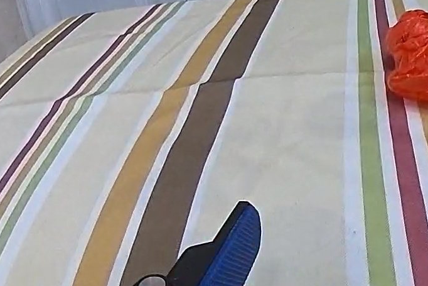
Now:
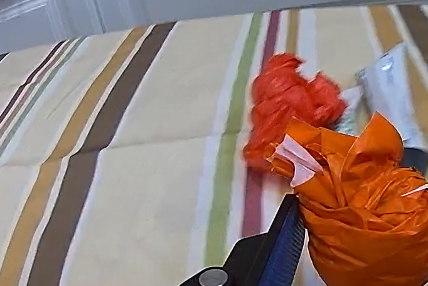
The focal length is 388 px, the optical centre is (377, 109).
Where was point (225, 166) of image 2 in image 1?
[367, 93]
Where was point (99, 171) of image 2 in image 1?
[235, 95]
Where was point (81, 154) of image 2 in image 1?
[211, 83]
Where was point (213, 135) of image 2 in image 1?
[349, 72]
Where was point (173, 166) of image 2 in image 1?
[314, 93]
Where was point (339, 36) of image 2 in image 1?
out of view
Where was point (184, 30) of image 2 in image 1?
out of view
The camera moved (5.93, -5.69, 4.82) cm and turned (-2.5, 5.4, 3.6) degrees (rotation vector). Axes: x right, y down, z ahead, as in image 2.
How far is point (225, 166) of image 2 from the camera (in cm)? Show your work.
Match in image 1: (367, 93)
Lens distortion: too large to triangulate
Depth by eye: about 22.7 cm
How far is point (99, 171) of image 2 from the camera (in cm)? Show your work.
Match in image 1: (235, 95)
Lens distortion: too large to triangulate
Depth by eye: about 21.5 cm
